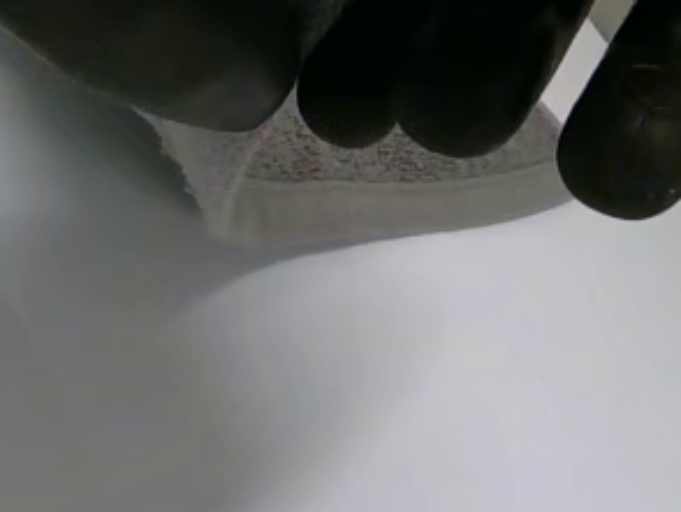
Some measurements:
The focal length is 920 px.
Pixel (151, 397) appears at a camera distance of 20.2 cm.
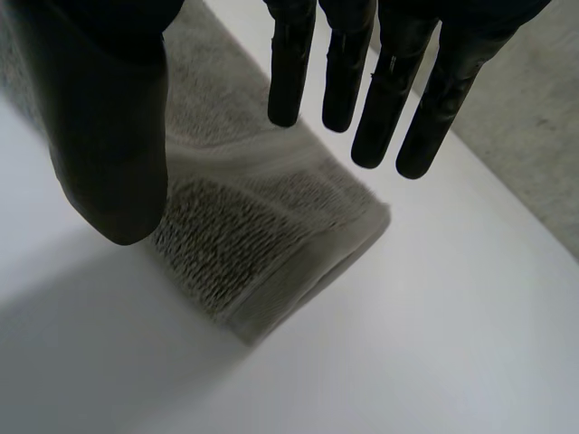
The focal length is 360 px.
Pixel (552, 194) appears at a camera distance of 59.7 cm.
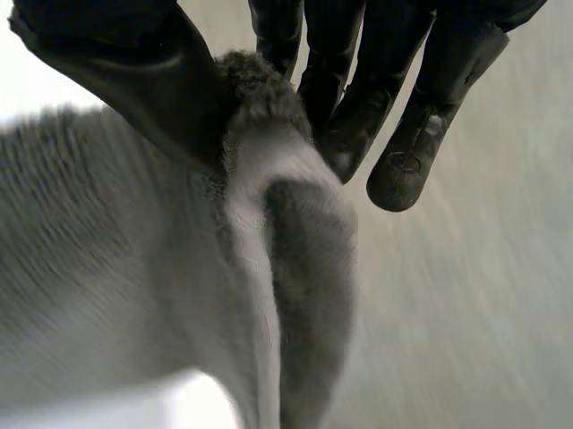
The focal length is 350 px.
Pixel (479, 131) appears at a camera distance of 57.0 cm.
